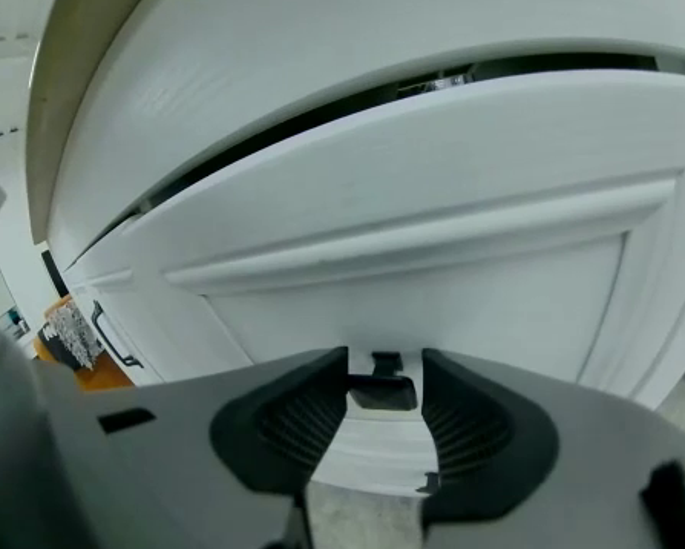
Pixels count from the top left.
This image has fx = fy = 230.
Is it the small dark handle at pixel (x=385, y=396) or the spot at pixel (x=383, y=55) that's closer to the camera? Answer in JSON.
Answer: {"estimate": "spot at pixel (x=383, y=55)"}
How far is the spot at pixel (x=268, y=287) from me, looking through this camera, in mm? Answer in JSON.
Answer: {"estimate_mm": 119}
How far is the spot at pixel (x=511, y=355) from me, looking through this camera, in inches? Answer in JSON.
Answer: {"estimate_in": 3.6}
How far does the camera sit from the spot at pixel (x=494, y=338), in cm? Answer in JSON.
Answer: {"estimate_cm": 9.2}
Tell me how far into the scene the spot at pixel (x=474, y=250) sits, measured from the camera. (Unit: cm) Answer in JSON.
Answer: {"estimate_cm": 6.4}
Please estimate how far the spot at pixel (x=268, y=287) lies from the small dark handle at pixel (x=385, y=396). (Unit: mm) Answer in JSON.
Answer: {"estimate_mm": 80}
